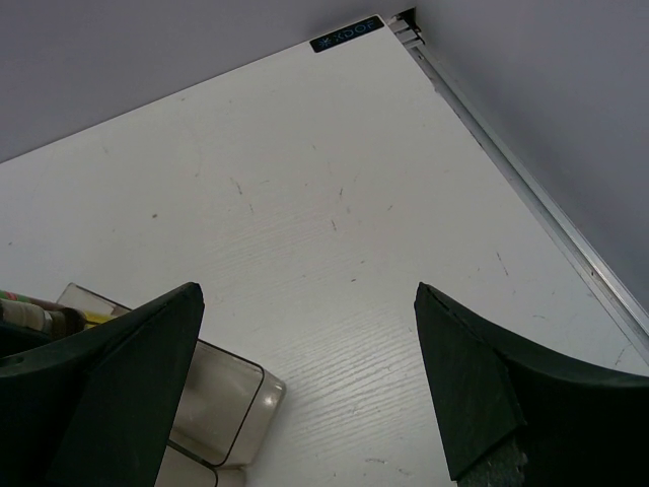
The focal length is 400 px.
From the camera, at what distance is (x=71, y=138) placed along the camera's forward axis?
23.55 inches

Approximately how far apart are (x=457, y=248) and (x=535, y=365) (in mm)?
332

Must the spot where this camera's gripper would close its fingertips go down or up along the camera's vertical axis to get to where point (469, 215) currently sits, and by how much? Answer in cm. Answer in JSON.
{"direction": "up", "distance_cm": 5.1}

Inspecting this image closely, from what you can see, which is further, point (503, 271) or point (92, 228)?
point (92, 228)

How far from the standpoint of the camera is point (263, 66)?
0.59 meters

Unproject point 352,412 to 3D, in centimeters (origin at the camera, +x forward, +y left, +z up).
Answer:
(34.1, -2.4, -14.0)

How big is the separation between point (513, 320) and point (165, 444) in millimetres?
317

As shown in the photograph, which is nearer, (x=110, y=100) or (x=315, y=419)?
(x=315, y=419)

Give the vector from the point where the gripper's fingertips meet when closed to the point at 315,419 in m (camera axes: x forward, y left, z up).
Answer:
(0.195, 0.002, -0.131)

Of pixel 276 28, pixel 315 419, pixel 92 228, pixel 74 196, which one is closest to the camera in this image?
pixel 315 419

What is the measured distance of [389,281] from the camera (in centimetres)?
39.0

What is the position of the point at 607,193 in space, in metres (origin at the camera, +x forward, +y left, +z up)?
(0.373, -0.269, 0.053)

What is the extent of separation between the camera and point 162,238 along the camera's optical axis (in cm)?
47.3

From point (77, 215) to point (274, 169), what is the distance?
0.890 ft

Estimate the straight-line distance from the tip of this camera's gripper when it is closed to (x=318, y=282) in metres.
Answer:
0.26

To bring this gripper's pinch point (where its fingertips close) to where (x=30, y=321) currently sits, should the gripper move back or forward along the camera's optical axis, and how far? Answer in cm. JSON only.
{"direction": "forward", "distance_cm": 7.8}

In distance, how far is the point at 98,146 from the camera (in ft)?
1.89

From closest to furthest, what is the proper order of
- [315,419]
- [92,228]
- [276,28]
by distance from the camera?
[315,419] < [92,228] < [276,28]

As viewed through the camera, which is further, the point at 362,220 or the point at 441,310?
the point at 362,220

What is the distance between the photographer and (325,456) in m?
0.33

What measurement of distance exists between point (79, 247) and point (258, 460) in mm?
347

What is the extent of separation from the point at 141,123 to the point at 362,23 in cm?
36.3

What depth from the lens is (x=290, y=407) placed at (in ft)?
1.16

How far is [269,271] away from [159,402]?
12.30 inches

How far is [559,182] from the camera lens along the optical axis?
42.3 cm

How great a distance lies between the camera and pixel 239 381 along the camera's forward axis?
1.021ft

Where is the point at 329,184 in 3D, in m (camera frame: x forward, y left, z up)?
(0.462, -0.005, 0.076)
